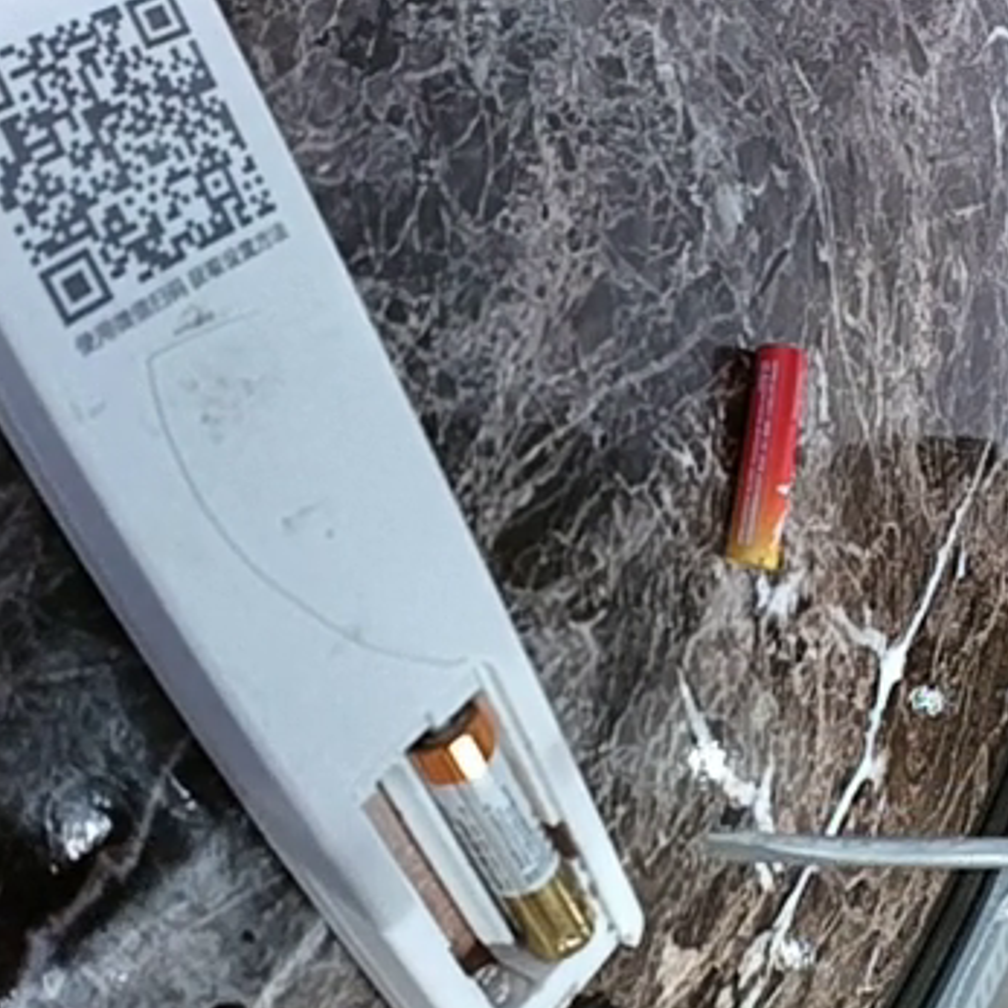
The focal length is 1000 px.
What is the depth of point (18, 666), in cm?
10.2
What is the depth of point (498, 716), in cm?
11.9
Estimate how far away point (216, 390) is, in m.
0.09
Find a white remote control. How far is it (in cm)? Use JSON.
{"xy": [59, 132], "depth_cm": 8.0}
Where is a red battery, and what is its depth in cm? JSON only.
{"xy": [771, 454], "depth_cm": 17.6}
